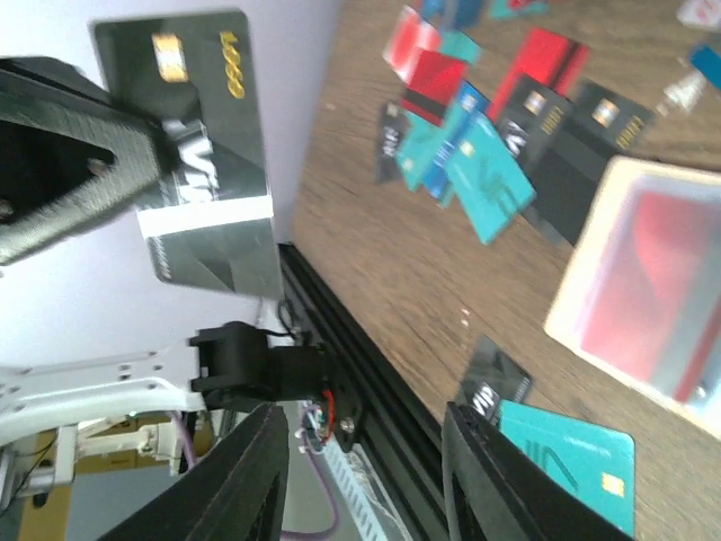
Would a gripper nudging the black Vip card at (493, 378) straight to the image's vertical midline push it right or left?
Left
Judging by the camera image, is 'the gripper is not to the right of the black Vip card at (493, 378)' false or true?
True
A crop window starts centred on the image; to bring it closer to the teal card at (587, 457), should it slide right or left?
Right
